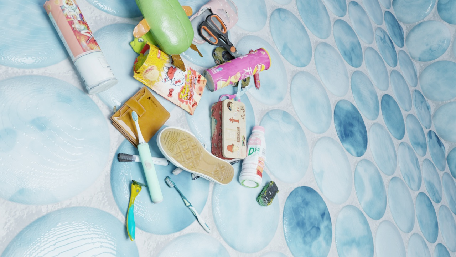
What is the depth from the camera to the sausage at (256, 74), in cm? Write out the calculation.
Edges: (251, 49), (258, 89)
Real size across the line of sight ~ 14.1 cm
Size in the image = sqrt((258 - 251)**2 + (89 - 49)**2) = 41 px
Focal length ~ 330 px
Distance from the camera = focal length * real size / size in the image = 330 * 14.1 / 41 = 113.5 cm
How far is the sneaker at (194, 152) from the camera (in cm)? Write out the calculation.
Edges: (160, 130), (228, 183)
Real size across the line of sight ~ 22.2 cm
Size in the image = sqrt((228 - 160)**2 + (183 - 130)**2) = 86 px
Distance from the camera = focal length * real size / size in the image = 330 * 22.2 / 86 = 85.2 cm
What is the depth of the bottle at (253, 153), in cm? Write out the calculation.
Edges: (259, 125), (249, 187)
Real size across the line of sight ~ 19.3 cm
Size in the image = sqrt((259 - 249)**2 + (187 - 125)**2) = 63 px
Distance from the camera = focal length * real size / size in the image = 330 * 19.3 / 63 = 101.1 cm
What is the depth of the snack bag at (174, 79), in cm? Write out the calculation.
Edges: (136, 58), (200, 98)
Real size across the line of sight ~ 20.5 cm
Size in the image = sqrt((200 - 136)**2 + (98 - 58)**2) = 75 px
Distance from the camera = focal length * real size / size in the image = 330 * 20.5 / 75 = 90.2 cm
